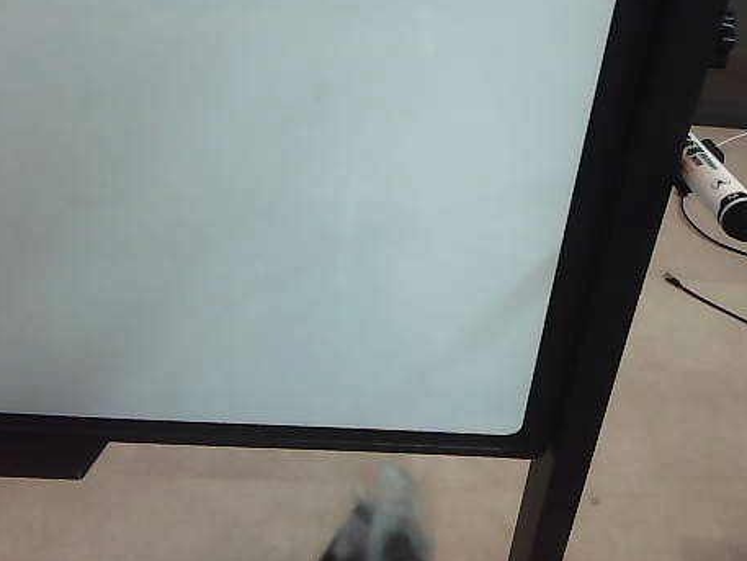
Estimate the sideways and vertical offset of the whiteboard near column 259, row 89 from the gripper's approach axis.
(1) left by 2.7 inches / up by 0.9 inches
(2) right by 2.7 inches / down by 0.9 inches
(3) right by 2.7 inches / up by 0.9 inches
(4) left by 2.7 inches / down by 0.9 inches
4
